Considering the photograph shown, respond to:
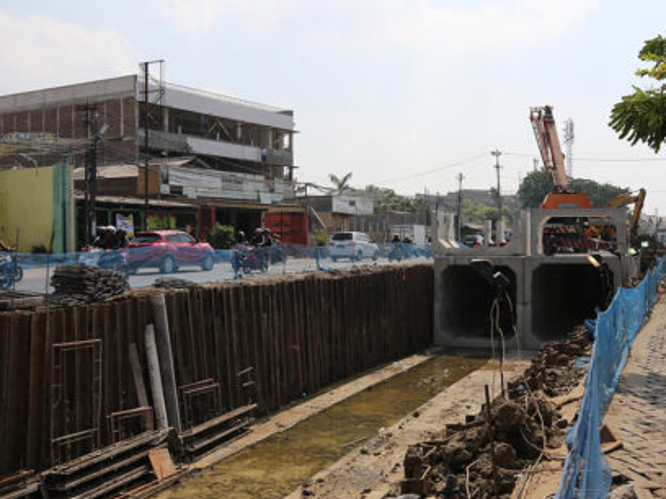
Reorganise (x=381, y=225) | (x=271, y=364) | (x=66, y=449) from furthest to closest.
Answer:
(x=381, y=225) → (x=271, y=364) → (x=66, y=449)

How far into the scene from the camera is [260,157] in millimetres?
62096

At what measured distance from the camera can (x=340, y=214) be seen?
59.5m

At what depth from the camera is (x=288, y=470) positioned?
13.5 metres

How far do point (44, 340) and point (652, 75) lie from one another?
527 inches

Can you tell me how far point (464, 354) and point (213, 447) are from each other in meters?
14.0

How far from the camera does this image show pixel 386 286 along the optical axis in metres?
25.0

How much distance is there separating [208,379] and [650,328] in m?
12.1

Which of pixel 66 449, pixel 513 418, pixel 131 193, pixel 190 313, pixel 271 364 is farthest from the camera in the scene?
pixel 131 193

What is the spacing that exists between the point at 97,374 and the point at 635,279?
23388 mm

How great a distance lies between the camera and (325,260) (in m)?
22.6

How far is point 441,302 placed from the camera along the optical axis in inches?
1114

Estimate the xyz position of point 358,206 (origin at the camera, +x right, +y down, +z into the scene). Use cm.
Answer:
(207, -341, 6079)

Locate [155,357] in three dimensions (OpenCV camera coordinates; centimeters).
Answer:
(-314, 194, 1385)

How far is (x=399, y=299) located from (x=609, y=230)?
1640 cm

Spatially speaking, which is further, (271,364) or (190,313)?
(271,364)

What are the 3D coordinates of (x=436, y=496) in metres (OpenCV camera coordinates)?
(0.78, 1.86, 5.69)

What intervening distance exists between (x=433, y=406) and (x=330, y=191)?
41.1 m

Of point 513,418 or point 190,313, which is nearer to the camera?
point 513,418

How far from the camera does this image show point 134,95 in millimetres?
50868

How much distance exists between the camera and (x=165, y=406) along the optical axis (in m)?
13.8

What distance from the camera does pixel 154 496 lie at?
11.9 metres

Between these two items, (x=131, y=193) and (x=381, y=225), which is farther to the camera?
(x=381, y=225)
